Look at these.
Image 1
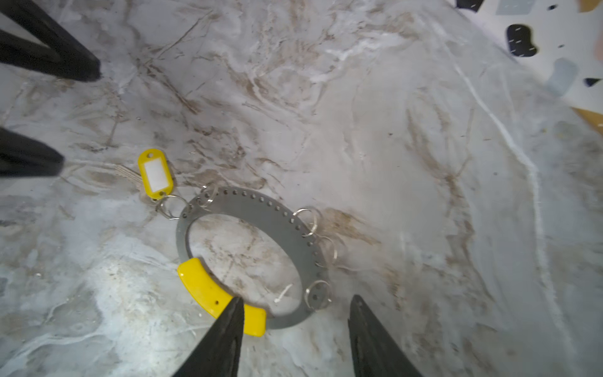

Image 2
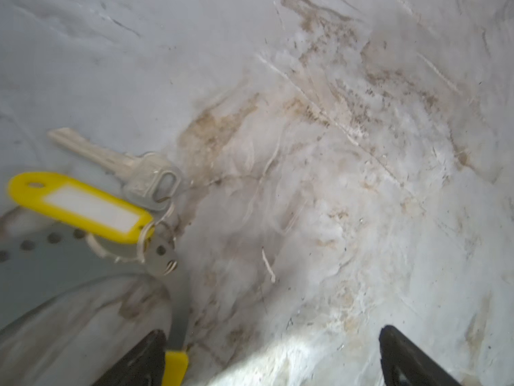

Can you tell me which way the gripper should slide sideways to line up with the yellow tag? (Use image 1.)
Left

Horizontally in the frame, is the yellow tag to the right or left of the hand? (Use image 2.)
Left

